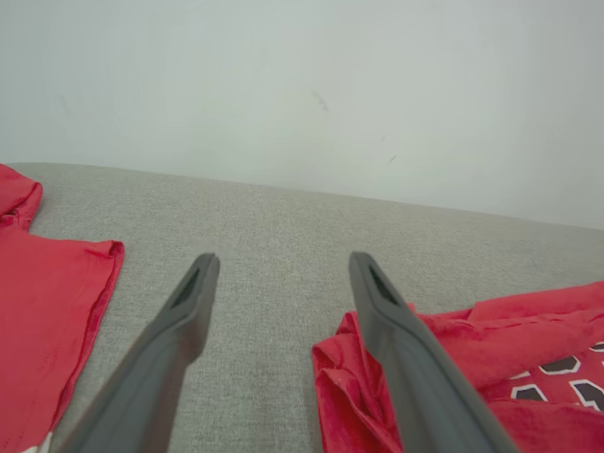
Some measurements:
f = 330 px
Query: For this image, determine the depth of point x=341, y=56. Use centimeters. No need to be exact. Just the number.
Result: 53
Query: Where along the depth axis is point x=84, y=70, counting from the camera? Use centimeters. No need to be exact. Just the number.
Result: 49
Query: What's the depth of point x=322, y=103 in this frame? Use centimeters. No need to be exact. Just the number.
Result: 56
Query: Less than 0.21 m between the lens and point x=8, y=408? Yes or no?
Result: Yes.
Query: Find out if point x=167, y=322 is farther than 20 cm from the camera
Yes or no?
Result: No.
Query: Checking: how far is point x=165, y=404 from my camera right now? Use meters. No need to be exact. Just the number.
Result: 0.06
